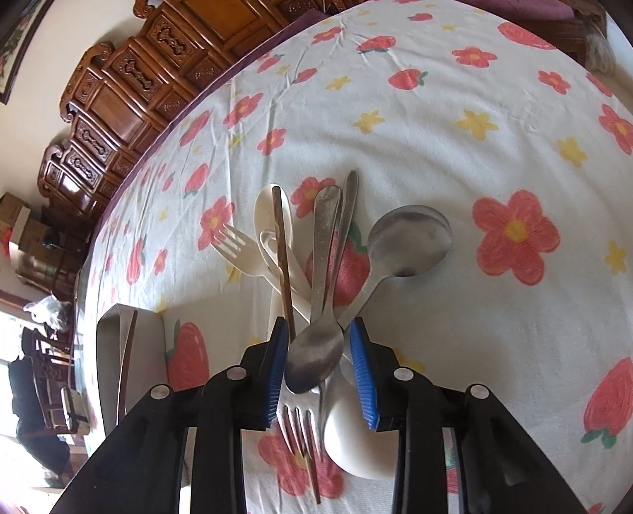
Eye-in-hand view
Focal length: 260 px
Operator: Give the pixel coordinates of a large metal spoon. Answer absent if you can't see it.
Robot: column 407, row 240
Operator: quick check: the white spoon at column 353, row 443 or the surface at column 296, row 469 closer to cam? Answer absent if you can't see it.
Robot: The white spoon at column 353, row 443 sits closer.
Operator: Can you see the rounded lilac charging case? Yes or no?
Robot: no
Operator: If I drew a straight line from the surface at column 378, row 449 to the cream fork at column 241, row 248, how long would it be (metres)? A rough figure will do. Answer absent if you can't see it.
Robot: About 0.16 metres apart.
